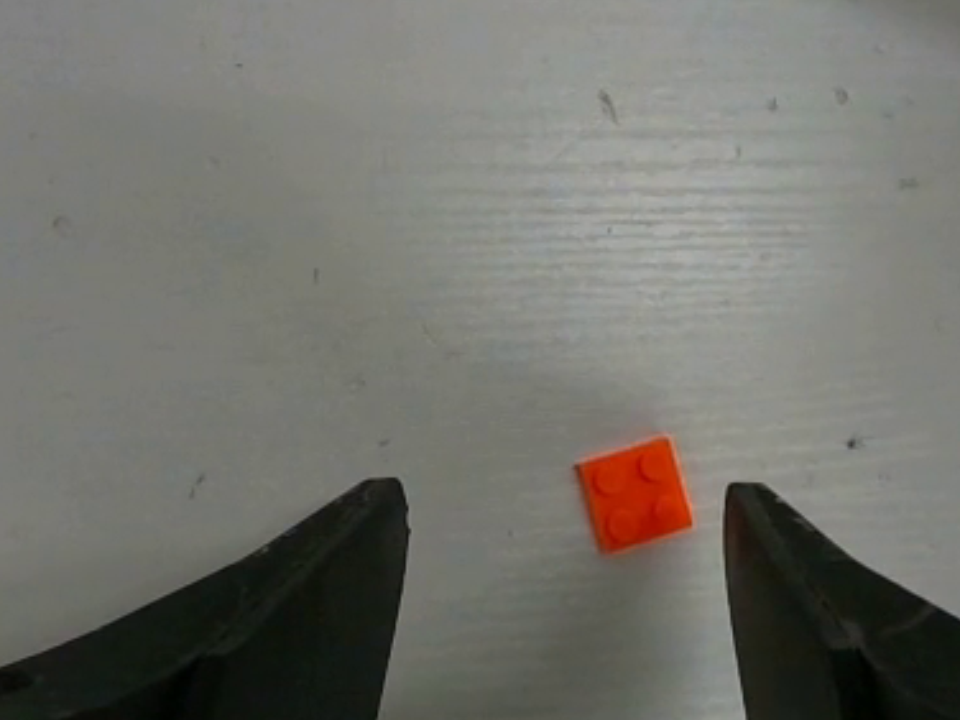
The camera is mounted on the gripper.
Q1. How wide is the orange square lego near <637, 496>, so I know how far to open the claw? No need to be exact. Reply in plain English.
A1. Probably around 17 mm.

